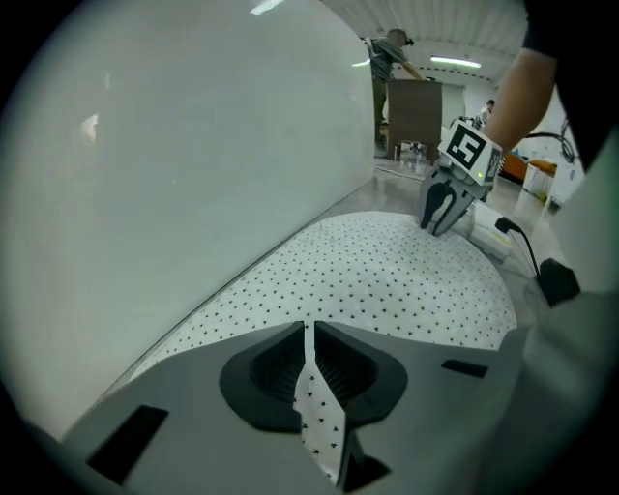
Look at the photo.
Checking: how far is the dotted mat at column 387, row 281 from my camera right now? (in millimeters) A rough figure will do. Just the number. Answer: 172
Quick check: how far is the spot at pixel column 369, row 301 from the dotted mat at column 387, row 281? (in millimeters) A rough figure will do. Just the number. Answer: 38
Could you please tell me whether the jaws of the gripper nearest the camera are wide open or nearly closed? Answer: The jaws of the nearest gripper are nearly closed.
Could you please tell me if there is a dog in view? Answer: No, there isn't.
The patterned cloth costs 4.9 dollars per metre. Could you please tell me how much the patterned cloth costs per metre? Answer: 4.9 dollars
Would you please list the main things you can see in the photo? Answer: Patterned white fabric, grippers, people, a brown cabinet-like object, ceiling lights
